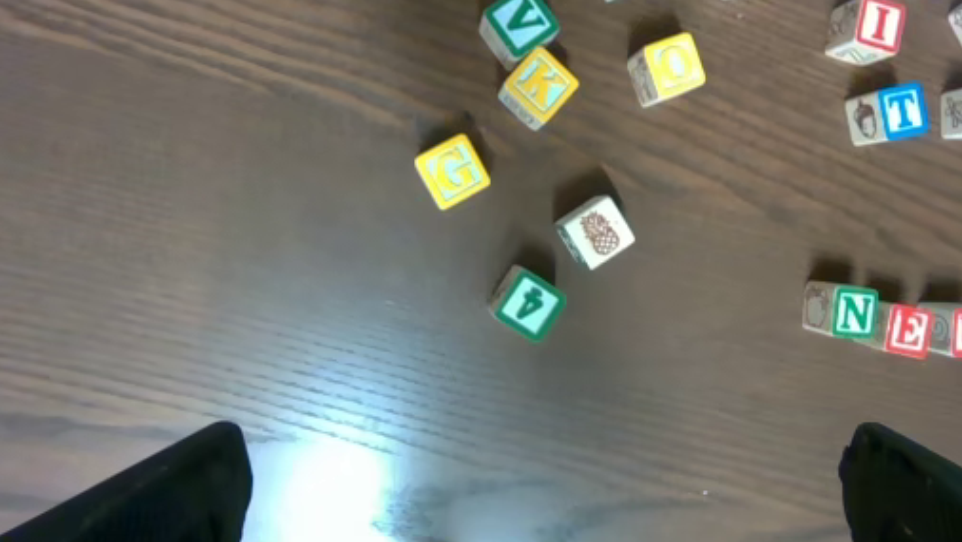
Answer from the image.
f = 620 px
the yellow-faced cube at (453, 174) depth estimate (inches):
12.5
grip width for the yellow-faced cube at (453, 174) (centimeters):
3.0
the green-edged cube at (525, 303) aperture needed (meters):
0.034
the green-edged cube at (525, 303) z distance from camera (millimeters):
327
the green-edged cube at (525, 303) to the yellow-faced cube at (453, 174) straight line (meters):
0.077
